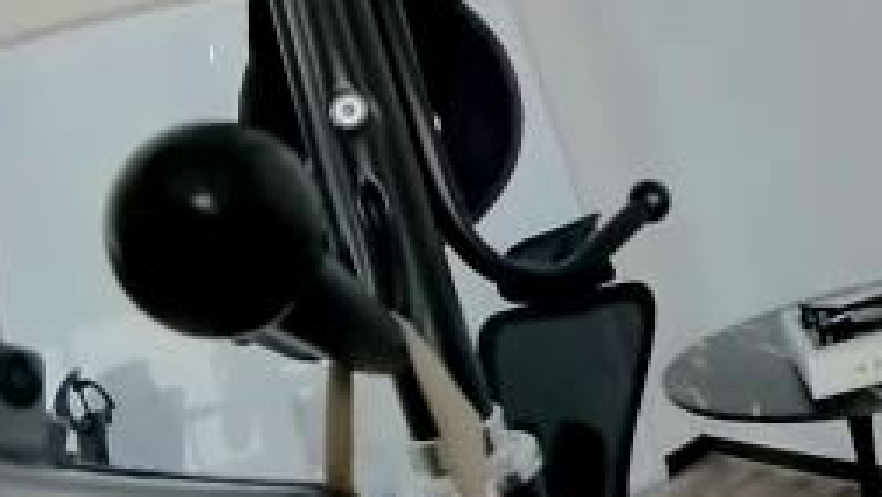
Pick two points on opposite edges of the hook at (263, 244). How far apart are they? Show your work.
Real span ≈ 2.2 cm
Edge pixels: (245, 341), (283, 145)
Span in pixels = √((283 - 245)² + (341 - 145)²) = 200 px
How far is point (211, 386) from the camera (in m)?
1.62
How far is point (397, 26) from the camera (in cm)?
18.1
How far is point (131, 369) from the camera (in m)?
1.54
